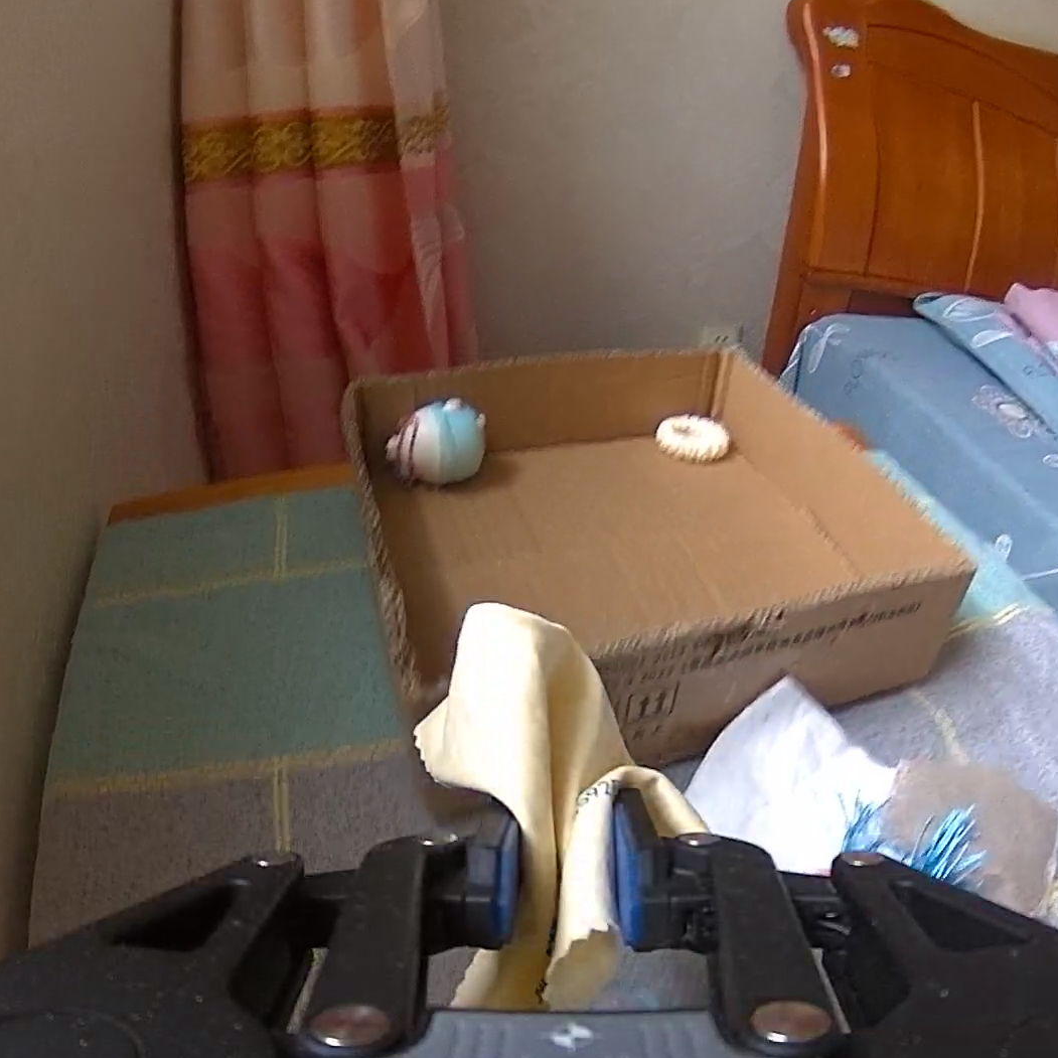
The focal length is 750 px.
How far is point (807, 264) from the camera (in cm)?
108.7
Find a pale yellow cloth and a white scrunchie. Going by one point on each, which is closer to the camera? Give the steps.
Pale yellow cloth: pixel (524, 717), depth ≈ 14.4 cm
White scrunchie: pixel (693, 442), depth ≈ 46.1 cm
Depths: 14.4 < 46.1
Closer: pale yellow cloth
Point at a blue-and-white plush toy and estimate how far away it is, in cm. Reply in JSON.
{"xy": [441, 442], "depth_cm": 39.8}
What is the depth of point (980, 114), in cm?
98.7
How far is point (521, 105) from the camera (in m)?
0.962
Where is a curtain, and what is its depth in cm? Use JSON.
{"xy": [323, 213], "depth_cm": 66.5}
